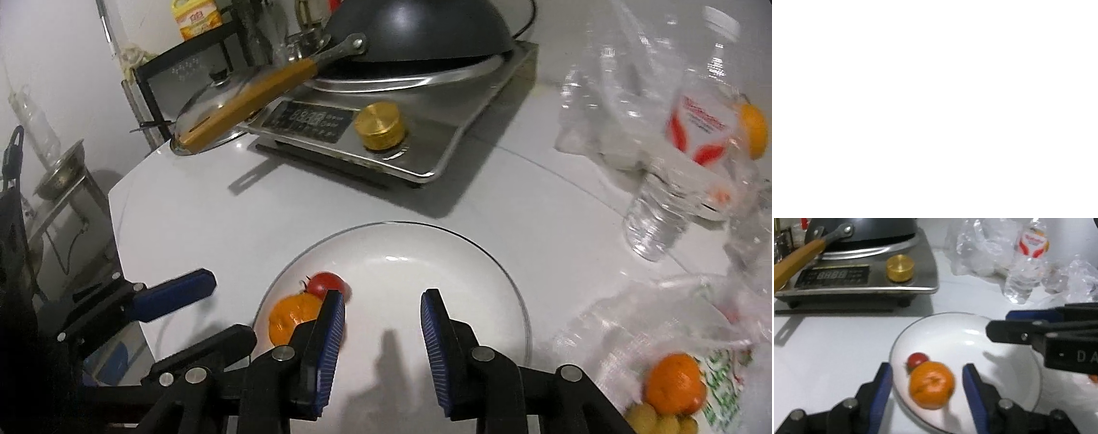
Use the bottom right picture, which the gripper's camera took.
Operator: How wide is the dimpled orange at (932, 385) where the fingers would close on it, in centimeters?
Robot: 4.4
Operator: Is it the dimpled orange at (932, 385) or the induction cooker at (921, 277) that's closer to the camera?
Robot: dimpled orange
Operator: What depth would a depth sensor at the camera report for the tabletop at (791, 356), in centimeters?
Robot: 21.3
